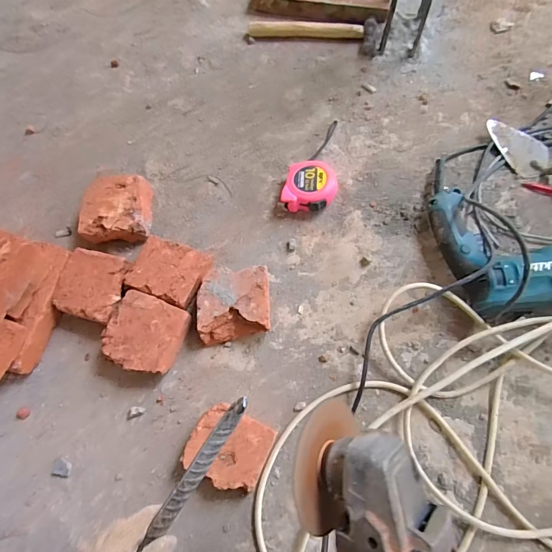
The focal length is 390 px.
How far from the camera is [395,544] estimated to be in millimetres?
232

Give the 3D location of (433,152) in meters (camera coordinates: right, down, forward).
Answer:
(0.274, -0.215, 0.682)

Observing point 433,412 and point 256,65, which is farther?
point 256,65

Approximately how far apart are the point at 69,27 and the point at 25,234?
0.463 meters

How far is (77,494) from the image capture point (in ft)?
1.744

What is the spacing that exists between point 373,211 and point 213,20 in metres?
0.524

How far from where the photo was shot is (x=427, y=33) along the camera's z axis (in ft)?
2.499

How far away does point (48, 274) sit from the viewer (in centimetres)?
58.7

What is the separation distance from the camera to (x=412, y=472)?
260 mm

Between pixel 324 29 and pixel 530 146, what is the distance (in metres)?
0.433

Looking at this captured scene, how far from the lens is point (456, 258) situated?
1.908 ft

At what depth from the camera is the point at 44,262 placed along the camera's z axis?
0.588 m

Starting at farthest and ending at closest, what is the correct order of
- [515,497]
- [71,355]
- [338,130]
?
[338,130]
[71,355]
[515,497]

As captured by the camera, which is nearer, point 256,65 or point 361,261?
point 361,261

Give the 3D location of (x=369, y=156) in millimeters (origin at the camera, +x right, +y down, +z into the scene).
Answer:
(166, -211, 690)

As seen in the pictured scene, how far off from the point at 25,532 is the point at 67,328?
0.894 ft

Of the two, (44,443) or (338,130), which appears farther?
(338,130)

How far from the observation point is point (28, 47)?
2.582ft

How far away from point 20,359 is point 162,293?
0.717ft

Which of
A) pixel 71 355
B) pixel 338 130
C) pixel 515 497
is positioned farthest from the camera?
pixel 338 130

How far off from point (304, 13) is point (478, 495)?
0.876m

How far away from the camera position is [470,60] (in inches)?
29.03

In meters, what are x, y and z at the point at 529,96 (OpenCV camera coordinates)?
(0.457, -0.323, 0.704)
